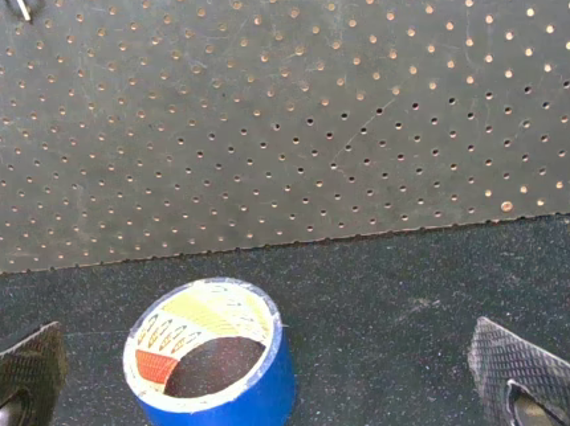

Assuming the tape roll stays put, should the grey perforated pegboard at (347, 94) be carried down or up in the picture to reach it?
Down
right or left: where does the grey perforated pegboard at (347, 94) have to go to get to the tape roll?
Left
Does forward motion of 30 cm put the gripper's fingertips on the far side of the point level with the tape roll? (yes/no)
Yes
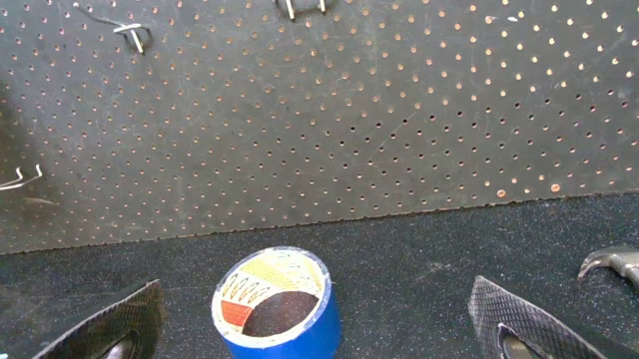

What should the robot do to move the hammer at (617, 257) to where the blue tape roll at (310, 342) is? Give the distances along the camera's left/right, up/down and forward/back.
23.0 cm left, 4.7 cm down and 3.3 cm back
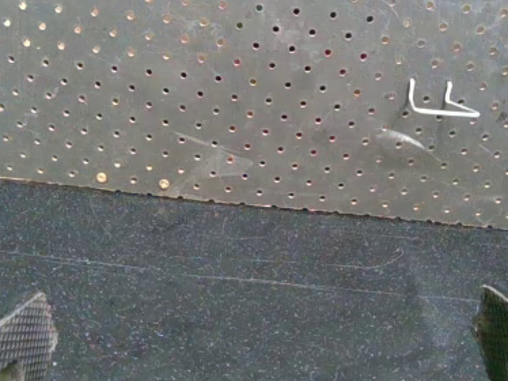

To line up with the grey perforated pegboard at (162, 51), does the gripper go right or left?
Left
